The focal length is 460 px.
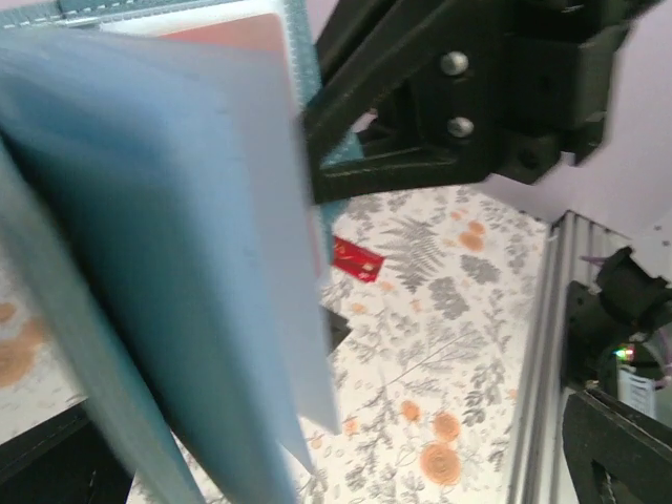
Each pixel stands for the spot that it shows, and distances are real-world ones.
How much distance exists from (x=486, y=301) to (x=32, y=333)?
516 mm

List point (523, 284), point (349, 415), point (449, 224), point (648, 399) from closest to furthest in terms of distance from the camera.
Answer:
point (349, 415) < point (648, 399) < point (523, 284) < point (449, 224)

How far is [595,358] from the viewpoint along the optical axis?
0.56 metres

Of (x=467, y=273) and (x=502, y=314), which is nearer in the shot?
(x=502, y=314)

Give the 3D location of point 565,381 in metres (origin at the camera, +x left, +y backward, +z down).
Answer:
(-0.278, -0.542, 0.157)

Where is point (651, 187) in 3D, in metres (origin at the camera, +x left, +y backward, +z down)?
(-0.533, -0.751, -0.109)

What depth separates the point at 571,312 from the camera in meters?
0.61

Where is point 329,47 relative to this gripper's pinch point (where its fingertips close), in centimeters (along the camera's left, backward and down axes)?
(0.6, -4.6, -9.8)

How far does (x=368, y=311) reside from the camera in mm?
540

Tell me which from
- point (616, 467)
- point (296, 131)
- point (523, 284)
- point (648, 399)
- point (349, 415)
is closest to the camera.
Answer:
point (616, 467)

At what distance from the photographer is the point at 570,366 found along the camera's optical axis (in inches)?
21.90

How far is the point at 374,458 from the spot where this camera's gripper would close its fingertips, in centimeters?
35.8

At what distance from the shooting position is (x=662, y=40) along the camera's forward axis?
63.3 cm

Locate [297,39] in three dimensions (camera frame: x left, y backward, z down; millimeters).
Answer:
(10, -121, -57)

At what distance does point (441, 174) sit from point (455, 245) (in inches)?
21.37

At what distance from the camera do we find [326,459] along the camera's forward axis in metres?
0.41

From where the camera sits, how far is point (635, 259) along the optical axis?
49.6 centimetres

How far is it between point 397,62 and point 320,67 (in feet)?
0.08

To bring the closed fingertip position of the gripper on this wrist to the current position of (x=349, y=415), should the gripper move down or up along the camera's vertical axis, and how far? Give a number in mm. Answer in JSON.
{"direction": "down", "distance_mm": 124}

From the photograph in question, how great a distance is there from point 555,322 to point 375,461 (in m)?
0.34

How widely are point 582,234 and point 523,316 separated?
28.4cm

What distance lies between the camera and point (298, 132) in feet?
0.42

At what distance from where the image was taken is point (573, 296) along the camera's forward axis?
0.65 m

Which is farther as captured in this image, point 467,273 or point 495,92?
point 467,273

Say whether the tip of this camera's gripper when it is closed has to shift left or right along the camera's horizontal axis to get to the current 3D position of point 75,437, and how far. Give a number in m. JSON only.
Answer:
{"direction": "left", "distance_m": 0.047}

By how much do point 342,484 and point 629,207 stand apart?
27.63 inches

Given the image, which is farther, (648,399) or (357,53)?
(648,399)
